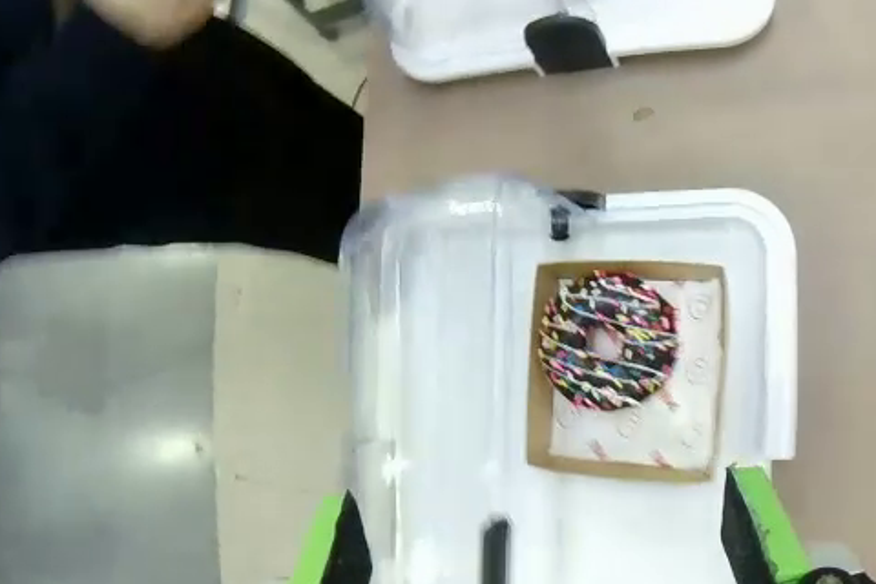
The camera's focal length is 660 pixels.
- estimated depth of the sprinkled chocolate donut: 16.7 inches
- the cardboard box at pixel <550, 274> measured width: 5.2 inches
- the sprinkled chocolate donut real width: 3.6 inches
